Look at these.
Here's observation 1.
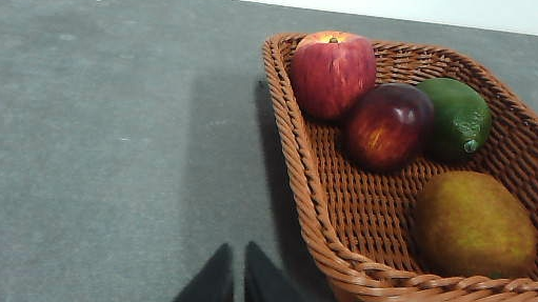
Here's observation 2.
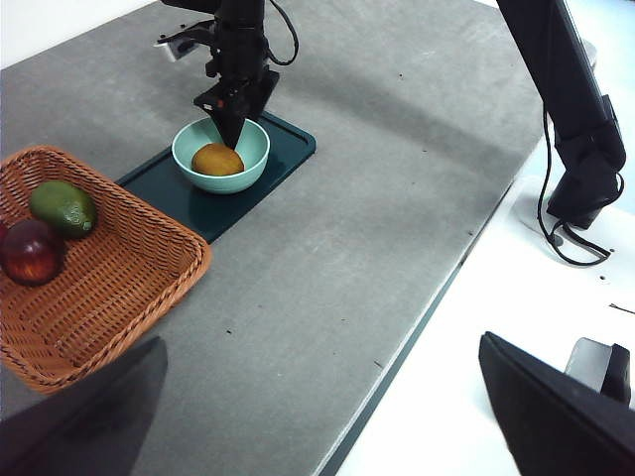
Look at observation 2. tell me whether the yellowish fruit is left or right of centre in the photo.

left

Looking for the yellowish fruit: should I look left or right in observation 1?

right

